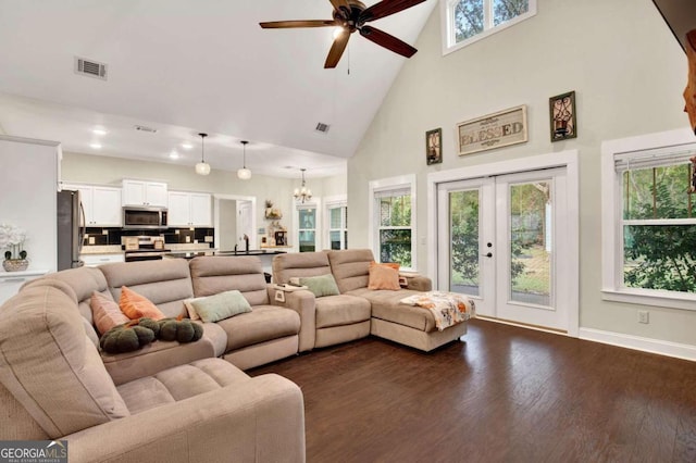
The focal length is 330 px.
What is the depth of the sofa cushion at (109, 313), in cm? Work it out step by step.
Endpoints: (95, 291), (114, 327)
Physical size ~ 25.7 cm
Apparent size = sqrt((114 - 95)**2 + (327 - 291)**2) = 41 px
Distance from the camera = focal length * physical size / apparent size = 330 * 25.7 / 41 = 206.9 cm
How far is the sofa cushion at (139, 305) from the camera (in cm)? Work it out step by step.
Endpoints: (120, 293), (165, 317)
Physical size ~ 36.9 cm
Apparent size = sqrt((165 - 120)**2 + (317 - 293)**2) = 51 px
Distance from the camera = focal length * physical size / apparent size = 330 * 36.9 / 51 = 238.8 cm
